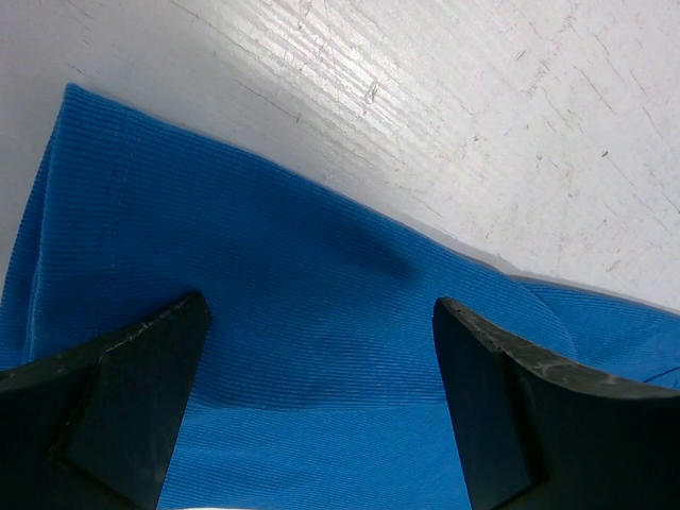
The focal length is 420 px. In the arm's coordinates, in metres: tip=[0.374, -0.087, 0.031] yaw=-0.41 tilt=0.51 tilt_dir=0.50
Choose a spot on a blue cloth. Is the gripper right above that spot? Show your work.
Blue cloth: pixel (317, 409)
Where the gripper would land: (307, 288)
Error right in the picture ≈ 0.001 m
Error up in the picture ≈ -0.060 m
Picture right, in the arm's axes = (cos(yaw), sin(yaw)) = (cos(-0.41), sin(-0.41)) = (0.917, -0.399)
Picture up, in the arm's axes = (-sin(yaw), cos(yaw)) = (0.399, 0.917)
Move = error right × picture right + error up × picture up = 0.001 × (0.917, -0.399) + (-0.060) × (0.399, 0.917) = (-0.023, -0.055) m
New position = tip + move = (0.374, -0.087) + (-0.023, -0.055) = (0.351, -0.142) m
Length of the move = √((-0.023)² + (-0.055)²) = 0.060 m
Lined up (within 0.02 m)? 0.060 ≥ 0.02, so no
